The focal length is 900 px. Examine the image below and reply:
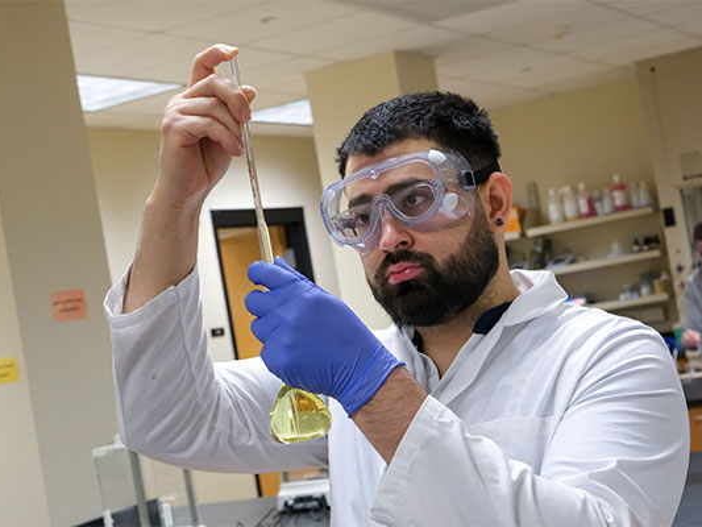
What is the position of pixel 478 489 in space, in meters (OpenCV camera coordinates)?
(0.14, 0.25, 1.01)

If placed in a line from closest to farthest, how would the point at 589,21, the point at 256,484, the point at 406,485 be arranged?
the point at 406,485
the point at 589,21
the point at 256,484

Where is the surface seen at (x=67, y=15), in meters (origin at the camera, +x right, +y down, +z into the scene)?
(-1.28, -1.12, 4.04)

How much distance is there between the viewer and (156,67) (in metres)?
5.15

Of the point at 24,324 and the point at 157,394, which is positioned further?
the point at 24,324

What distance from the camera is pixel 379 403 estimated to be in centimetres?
107

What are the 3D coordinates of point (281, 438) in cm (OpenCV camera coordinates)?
(-9, 23, 116)

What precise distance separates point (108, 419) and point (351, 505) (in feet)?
7.86

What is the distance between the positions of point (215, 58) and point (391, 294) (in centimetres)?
44

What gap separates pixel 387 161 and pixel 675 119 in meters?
6.60

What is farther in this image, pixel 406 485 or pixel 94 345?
pixel 94 345

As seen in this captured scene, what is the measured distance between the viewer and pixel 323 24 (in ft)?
16.0

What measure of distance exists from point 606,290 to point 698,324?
335cm

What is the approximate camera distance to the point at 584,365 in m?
1.28

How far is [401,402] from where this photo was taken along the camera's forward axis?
106 cm

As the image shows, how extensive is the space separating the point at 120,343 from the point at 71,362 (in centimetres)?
233

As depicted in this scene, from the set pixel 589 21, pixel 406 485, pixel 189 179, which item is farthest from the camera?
pixel 589 21

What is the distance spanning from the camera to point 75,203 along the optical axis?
3647 mm

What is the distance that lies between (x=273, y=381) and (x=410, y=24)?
13.0 feet

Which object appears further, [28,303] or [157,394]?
[28,303]

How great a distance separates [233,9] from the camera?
438 cm

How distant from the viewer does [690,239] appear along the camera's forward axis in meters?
7.41

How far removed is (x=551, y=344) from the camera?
1382mm
